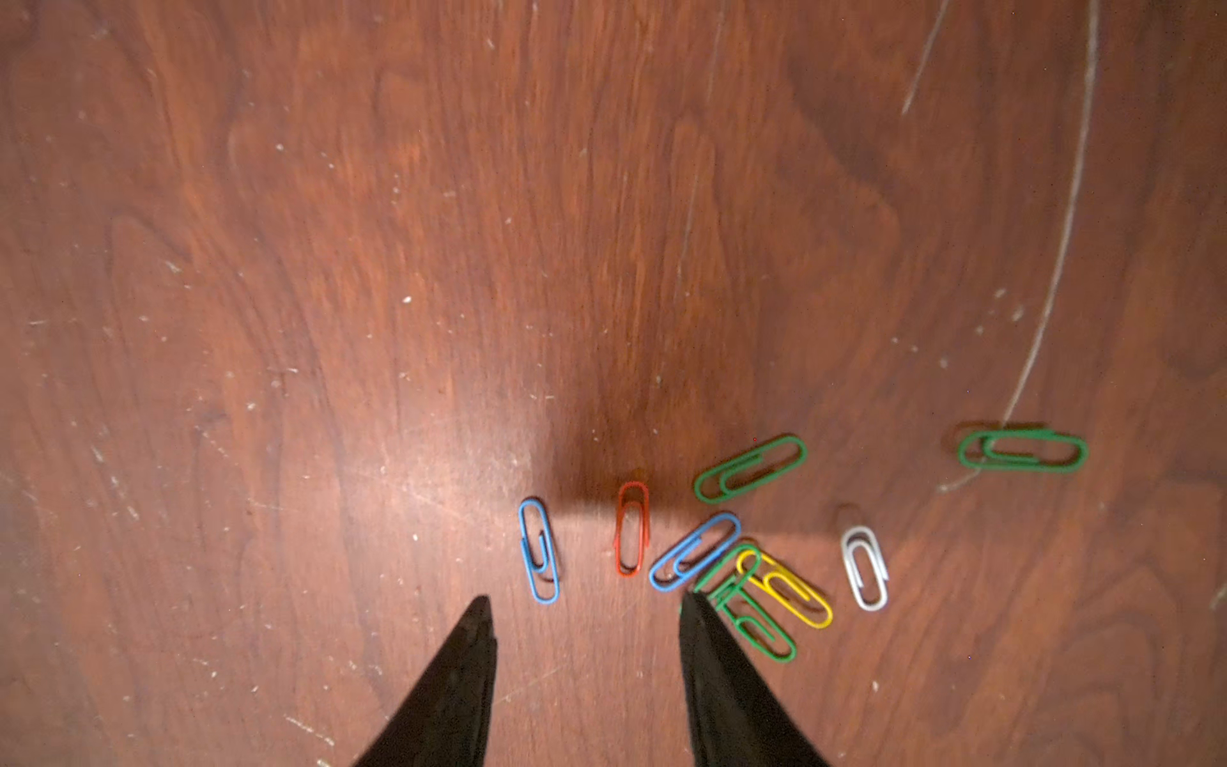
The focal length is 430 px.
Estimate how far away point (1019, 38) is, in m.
0.08
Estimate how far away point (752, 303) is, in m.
0.10
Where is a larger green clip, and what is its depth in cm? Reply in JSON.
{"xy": [1003, 461], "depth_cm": 10.2}
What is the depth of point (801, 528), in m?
0.11
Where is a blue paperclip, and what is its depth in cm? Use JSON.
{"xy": [684, 571], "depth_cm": 11.5}
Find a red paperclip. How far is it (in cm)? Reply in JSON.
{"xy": [628, 486], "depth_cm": 11.2}
